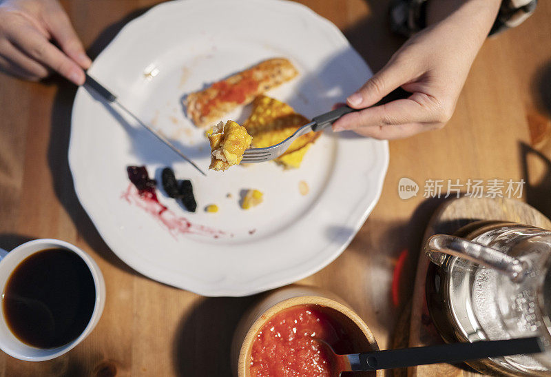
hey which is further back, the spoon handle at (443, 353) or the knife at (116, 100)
knife
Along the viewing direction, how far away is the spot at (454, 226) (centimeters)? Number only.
35.5
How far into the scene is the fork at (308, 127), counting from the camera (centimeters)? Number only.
33.9
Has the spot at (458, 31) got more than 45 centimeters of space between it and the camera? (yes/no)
No
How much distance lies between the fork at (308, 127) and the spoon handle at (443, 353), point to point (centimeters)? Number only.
19.0
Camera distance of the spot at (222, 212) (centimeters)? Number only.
36.6
